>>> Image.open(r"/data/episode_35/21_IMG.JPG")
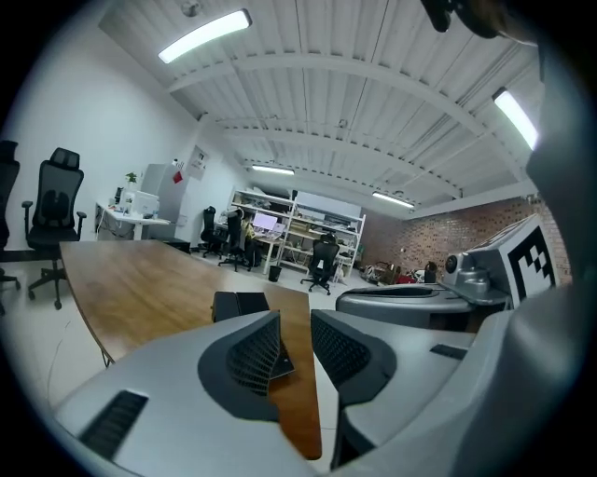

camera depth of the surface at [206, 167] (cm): 238
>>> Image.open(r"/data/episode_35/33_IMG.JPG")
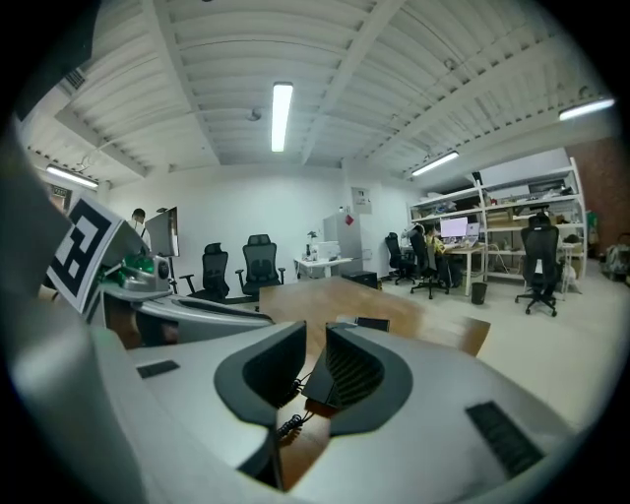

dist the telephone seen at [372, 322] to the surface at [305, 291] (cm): 57
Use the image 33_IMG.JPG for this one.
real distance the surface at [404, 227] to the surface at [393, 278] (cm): 125
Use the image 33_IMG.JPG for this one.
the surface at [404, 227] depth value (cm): 327
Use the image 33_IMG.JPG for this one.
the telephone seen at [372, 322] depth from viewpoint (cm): 27
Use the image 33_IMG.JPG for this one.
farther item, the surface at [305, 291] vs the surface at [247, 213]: surface at [247, 213]
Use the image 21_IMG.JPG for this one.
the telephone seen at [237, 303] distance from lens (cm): 26
